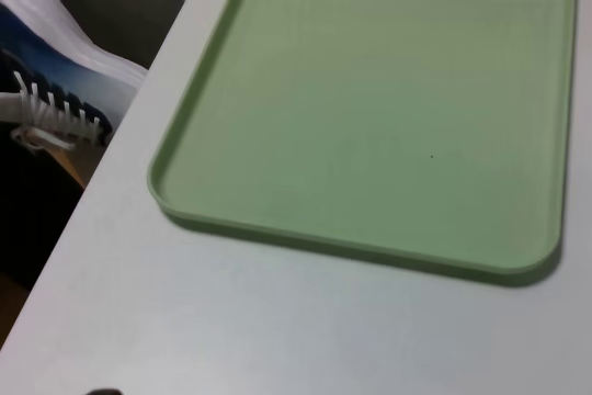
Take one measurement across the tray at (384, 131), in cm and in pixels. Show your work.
True span ≈ 26.1 cm
Edges: (175, 114), (567, 139)
Apparent span = √((567 - 175)² + (139 - 114)²) = 393 px
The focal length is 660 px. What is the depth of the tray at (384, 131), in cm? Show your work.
Distance from the camera = focal length · true span / apparent span = 660 · 26.1 / 393 = 43.8 cm
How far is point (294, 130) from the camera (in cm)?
45.0
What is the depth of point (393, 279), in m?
0.392
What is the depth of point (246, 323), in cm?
37.7
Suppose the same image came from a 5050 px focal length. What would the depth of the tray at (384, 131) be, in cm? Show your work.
Distance from the camera = focal length · true span / apparent span = 5050 · 26.1 / 393 = 335.4 cm
